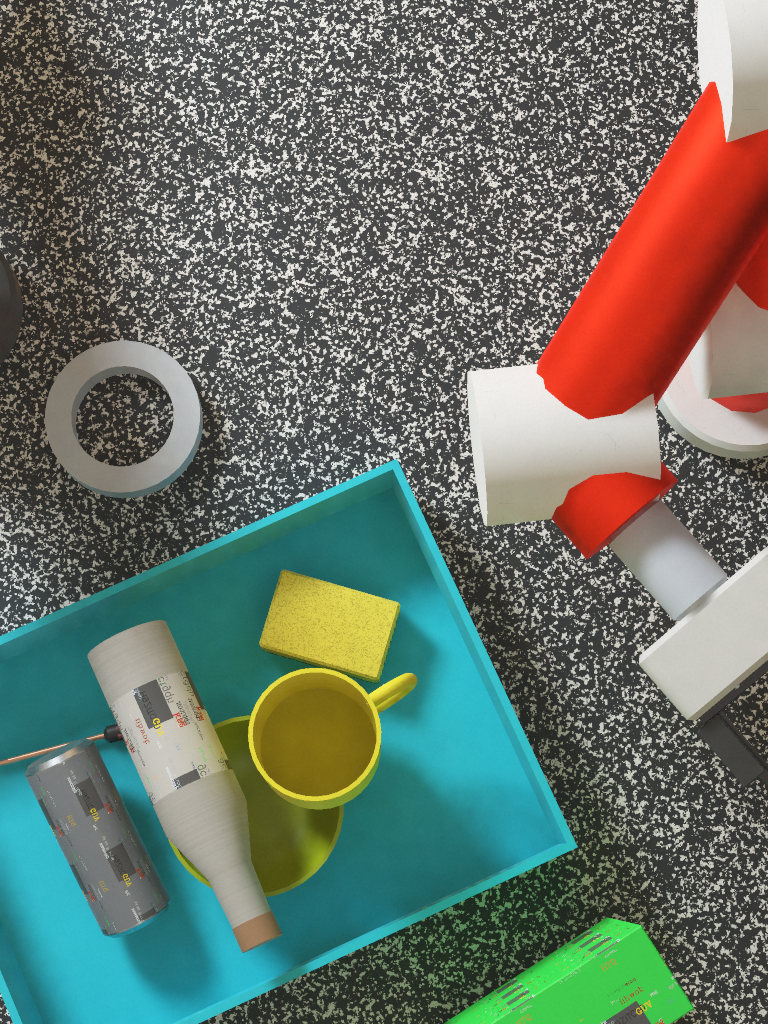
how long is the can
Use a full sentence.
The estimate for the length of the can is 0.14 m.

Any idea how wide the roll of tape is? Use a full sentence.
The roll of tape is roughly 0.12 m across.

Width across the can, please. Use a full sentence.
The real width of the can is roughly 0.05 m.

